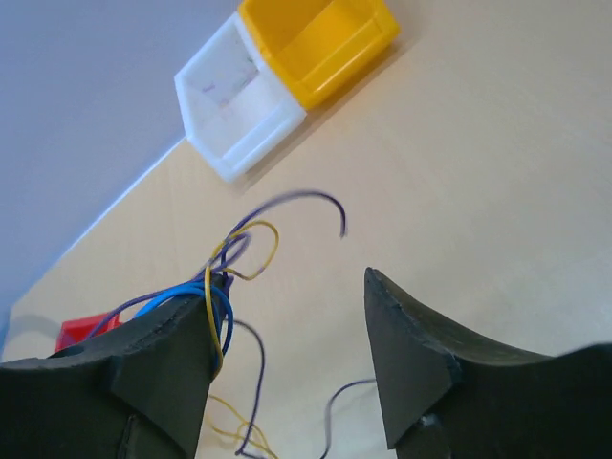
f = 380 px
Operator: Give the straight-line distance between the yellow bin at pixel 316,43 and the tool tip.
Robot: I estimate 16.2 inches.
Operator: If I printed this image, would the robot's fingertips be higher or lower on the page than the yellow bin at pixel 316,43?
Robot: The robot's fingertips are lower in the image.
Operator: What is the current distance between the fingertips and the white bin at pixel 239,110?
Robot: 16.5 inches, roughly.
